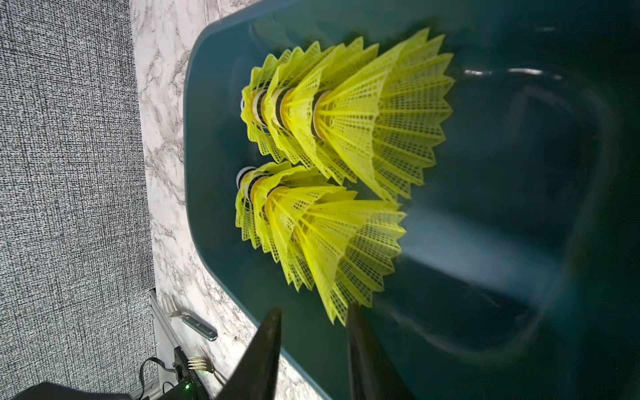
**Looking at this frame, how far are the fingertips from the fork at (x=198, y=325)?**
Looks like 15.2 inches.

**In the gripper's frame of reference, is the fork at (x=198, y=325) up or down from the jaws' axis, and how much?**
Shift 10.8 inches down.

